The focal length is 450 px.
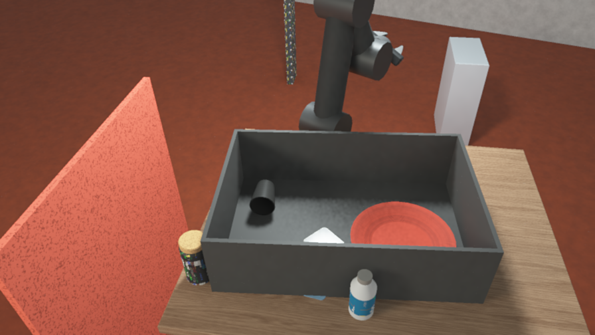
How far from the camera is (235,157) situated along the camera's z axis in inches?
47.30

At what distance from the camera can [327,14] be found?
1.168m

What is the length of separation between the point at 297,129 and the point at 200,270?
6.374 feet

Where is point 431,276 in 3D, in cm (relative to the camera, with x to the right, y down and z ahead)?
(27.8, 22.7, 94.0)

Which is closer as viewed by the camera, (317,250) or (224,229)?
(317,250)

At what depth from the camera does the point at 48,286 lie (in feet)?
3.524

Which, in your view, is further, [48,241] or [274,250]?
[48,241]

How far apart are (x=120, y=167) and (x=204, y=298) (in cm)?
54.8

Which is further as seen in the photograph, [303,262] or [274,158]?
[274,158]

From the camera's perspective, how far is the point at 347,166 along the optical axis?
1270 mm

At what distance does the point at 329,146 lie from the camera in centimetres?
123.1

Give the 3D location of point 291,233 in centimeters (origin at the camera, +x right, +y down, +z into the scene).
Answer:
(-1.6, 16.8, 115.3)

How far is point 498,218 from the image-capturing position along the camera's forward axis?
46.57 inches

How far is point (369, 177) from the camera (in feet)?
4.235

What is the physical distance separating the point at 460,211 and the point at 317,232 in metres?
0.363

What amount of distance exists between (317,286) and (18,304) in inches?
25.55

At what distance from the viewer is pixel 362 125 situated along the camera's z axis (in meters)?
2.894
